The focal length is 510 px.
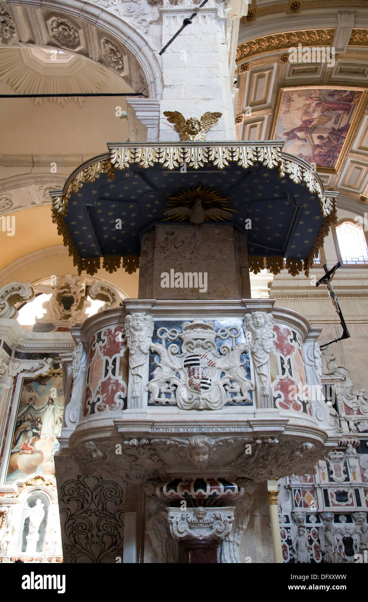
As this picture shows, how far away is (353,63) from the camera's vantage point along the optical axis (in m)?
11.5

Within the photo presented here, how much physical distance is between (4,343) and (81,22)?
20.7 ft

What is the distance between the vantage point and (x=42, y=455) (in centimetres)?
992

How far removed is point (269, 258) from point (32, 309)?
23.9 feet

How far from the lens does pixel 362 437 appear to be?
9438mm

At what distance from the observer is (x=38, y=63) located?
11.5m

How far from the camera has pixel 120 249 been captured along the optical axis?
6355 millimetres

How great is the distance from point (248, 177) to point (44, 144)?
8070 mm

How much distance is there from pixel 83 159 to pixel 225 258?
7.64 m

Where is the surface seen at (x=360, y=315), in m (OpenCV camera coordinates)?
(3.85, 0.31, 11.11)

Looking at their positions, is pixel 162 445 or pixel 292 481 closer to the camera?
pixel 162 445

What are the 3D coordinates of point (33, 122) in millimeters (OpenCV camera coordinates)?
(-3494, -4135, 11828)

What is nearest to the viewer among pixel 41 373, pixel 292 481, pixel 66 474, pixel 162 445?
pixel 162 445

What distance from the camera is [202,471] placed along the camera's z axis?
4.39 meters

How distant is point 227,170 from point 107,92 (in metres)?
7.79

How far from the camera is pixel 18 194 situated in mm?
11570

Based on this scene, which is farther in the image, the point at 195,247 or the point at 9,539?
the point at 9,539

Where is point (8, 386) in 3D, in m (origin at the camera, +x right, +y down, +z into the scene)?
(-3.64, 1.76, 10.56)

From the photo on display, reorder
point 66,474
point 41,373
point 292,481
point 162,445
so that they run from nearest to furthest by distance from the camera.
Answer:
point 162,445
point 66,474
point 292,481
point 41,373

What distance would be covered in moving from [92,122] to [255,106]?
3.86 meters

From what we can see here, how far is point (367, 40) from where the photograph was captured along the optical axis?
10984mm

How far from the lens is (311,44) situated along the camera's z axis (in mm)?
11242

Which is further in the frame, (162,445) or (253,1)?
(253,1)
